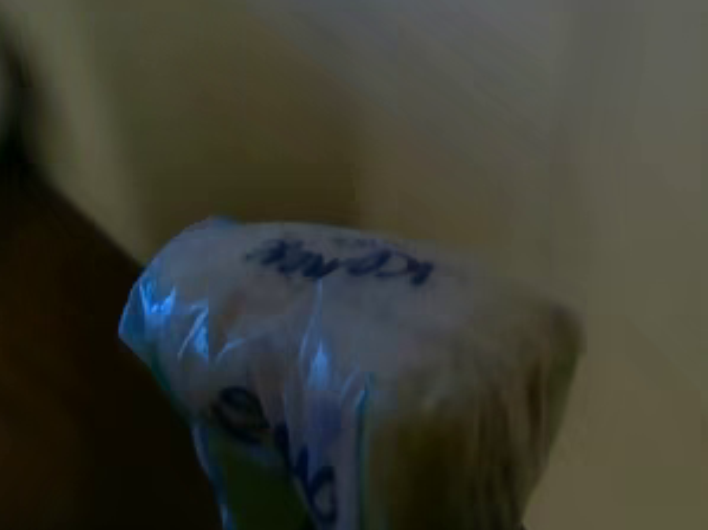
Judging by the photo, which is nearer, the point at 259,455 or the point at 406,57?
the point at 259,455

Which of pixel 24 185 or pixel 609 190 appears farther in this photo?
pixel 24 185

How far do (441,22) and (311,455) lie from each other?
127 millimetres

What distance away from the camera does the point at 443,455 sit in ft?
0.23

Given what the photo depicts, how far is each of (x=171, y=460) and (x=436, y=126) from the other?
0.15 meters

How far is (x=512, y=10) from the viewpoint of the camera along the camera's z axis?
169 mm

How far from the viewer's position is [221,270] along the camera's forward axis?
0.326 feet

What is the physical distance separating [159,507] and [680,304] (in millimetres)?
174

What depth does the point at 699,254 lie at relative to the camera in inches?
7.40

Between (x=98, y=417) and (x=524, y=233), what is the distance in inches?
5.84

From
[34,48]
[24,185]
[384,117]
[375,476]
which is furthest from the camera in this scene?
[24,185]

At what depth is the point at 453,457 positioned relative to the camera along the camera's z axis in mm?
69

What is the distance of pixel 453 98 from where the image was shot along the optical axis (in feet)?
0.61

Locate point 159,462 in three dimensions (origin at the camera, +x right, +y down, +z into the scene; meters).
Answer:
(-0.064, 0.066, 0.258)

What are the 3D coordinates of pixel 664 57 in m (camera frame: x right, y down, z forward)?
(0.067, -0.045, 0.163)

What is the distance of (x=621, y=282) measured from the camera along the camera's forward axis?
0.20m

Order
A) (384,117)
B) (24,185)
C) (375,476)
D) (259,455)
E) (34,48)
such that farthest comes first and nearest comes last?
(24,185), (34,48), (384,117), (259,455), (375,476)

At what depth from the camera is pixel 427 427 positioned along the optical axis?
69 mm

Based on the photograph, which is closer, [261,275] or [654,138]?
[261,275]

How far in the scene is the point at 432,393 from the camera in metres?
0.07

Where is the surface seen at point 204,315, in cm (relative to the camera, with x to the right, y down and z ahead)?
(-1.8, 0.6, 9.4)

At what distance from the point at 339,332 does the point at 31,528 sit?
0.19 meters

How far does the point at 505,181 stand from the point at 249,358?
0.12 meters
